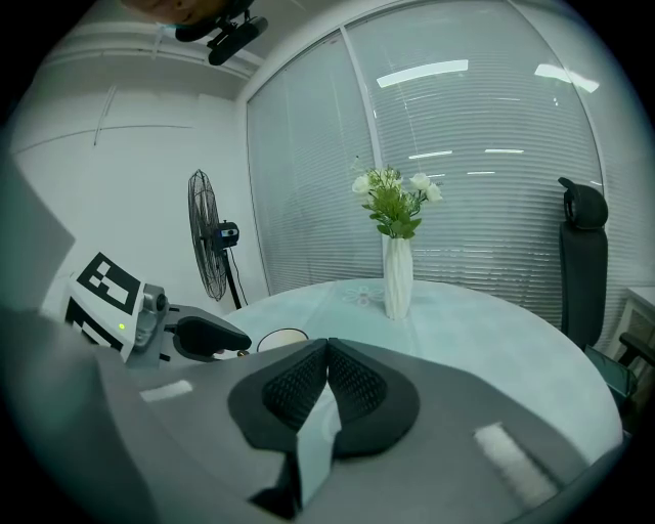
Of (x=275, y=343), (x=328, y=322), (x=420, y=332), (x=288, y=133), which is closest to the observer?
(x=275, y=343)

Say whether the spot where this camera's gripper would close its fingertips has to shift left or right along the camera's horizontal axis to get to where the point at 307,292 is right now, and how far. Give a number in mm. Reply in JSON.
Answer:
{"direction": "left", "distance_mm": 76}

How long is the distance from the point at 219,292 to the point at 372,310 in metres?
0.998

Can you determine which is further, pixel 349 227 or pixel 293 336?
pixel 349 227

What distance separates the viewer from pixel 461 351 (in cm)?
22.5

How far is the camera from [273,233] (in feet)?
3.816

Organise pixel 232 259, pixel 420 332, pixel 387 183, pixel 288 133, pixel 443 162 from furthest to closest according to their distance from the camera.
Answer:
1. pixel 232 259
2. pixel 288 133
3. pixel 443 162
4. pixel 420 332
5. pixel 387 183

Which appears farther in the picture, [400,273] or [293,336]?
[400,273]

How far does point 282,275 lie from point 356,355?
1.212 m

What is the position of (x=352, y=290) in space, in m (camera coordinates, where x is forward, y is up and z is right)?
(0.595, -0.107, 0.097)

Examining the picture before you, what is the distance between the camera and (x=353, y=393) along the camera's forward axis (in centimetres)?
6.8

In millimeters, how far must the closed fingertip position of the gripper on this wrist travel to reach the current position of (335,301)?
427

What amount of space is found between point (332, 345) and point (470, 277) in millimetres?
709

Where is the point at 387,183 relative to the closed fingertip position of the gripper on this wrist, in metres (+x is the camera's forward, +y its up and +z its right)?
(0.138, 0.192, 0.112)

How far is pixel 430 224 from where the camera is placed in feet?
1.826

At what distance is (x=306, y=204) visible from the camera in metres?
0.902

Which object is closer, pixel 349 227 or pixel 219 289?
pixel 349 227

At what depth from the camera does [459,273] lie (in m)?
0.527

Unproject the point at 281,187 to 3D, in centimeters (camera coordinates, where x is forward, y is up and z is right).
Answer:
(99.2, 52.3, -31.9)

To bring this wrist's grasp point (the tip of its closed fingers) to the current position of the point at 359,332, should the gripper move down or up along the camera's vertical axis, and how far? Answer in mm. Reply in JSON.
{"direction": "down", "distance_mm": 114}

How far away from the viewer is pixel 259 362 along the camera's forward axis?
6.4 centimetres

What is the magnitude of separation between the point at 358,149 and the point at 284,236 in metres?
0.745

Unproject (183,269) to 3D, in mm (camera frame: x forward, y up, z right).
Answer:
(988, -54, -1168)

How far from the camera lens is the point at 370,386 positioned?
0.059m

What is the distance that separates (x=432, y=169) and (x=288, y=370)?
0.743 meters

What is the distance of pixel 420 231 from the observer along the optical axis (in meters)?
0.587

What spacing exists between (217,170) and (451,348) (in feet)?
5.949
